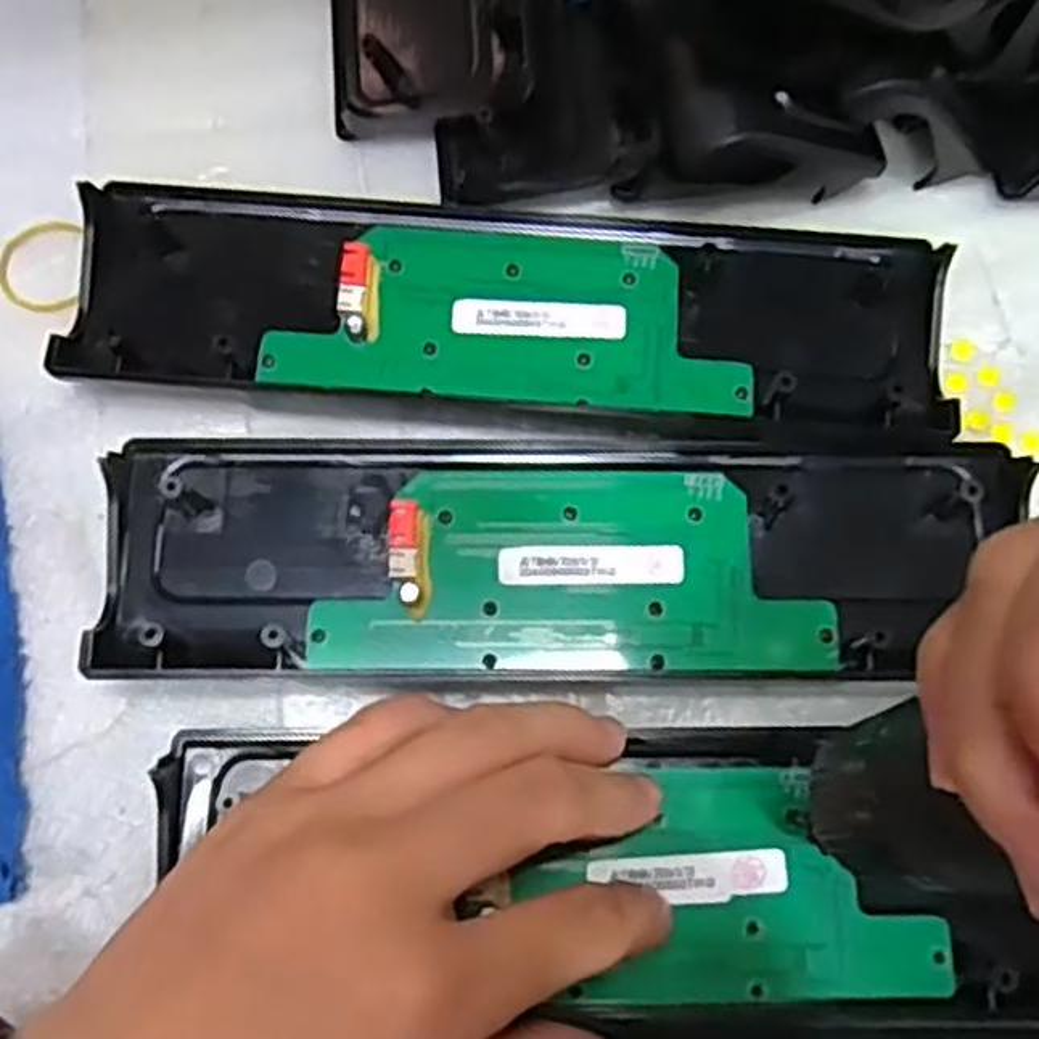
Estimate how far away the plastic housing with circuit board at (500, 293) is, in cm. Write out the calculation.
Opposite edges: (80, 282), (937, 339)
Physical size: about 24.8 cm
Apparent size = sqrt((937 - 80)^2 + (339 - 282)^2) = 859 px
Focal length: about 1050 px
Depth = focal length * physical size / apparent size = 1050 * 24.8 / 859 = 30.3 cm
